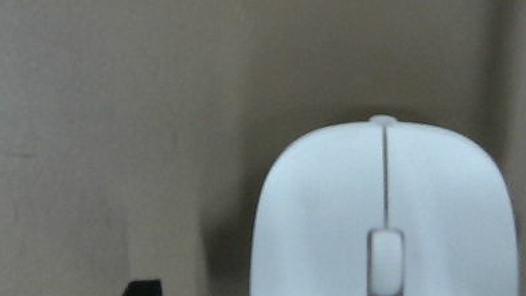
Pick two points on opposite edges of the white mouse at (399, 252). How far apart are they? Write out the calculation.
Actual size: about 5.6 cm
Opposite edges: (253, 252), (515, 252)
Size in pixels = 515 - 253 = 262 px
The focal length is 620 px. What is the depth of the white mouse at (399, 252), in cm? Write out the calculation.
Depth = focal length * actual size / size in pixels = 620 * 5.6 / 262 = 13.3 cm
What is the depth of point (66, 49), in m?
0.142
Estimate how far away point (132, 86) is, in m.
0.144
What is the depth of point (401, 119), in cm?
14.3
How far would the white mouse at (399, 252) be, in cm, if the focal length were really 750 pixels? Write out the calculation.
Depth = focal length * actual size / size in pixels = 750 * 5.6 / 262 = 16.0 cm
